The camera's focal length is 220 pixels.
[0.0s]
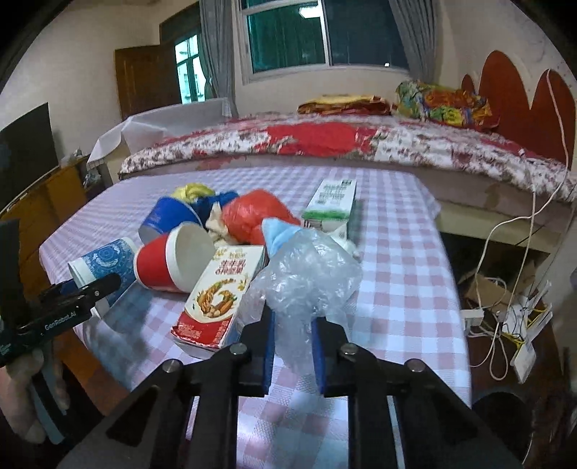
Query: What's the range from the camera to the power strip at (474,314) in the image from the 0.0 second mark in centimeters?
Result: 50.2
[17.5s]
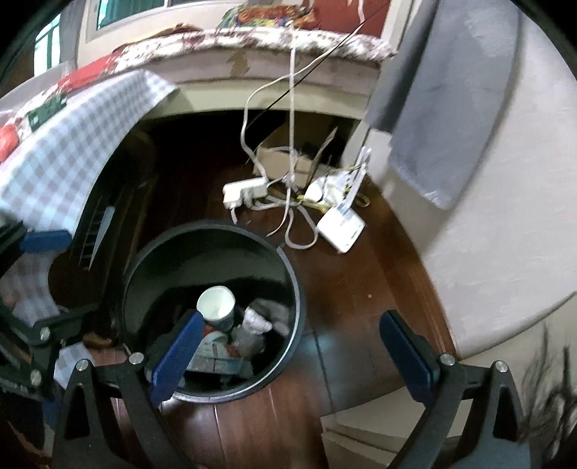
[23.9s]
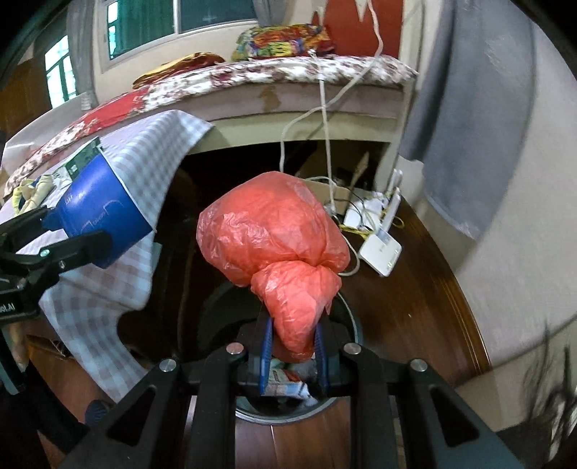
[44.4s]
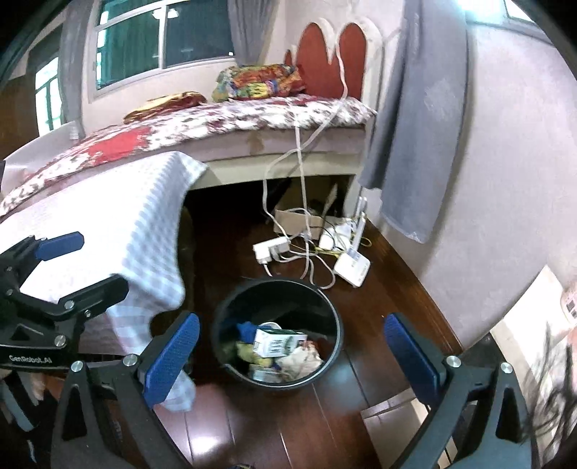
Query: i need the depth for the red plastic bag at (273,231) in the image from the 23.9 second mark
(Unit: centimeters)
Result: 10.9
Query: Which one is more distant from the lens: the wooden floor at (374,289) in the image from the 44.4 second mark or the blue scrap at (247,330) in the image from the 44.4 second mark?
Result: wooden floor
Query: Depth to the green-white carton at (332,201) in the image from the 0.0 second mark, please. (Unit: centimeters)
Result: 26.3
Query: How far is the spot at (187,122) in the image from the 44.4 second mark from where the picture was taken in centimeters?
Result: 57.3
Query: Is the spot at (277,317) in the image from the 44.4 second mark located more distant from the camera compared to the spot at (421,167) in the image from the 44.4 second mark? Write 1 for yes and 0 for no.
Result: 1
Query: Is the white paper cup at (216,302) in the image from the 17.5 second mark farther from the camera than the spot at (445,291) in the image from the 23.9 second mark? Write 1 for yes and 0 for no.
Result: 0
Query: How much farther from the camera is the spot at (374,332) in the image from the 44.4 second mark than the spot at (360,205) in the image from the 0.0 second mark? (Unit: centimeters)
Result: 30.1
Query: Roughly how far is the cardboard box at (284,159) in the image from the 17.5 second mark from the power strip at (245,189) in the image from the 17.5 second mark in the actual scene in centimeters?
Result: 17.1
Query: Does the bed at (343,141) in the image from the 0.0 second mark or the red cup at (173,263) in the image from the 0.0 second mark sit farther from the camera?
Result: bed
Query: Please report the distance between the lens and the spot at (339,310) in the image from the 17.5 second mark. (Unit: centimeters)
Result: 51.7
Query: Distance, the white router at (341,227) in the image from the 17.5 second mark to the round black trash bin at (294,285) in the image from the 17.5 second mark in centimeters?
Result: 39.9
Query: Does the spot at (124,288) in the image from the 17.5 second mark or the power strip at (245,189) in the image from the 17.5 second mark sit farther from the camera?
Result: power strip at (245,189) in the image from the 17.5 second mark
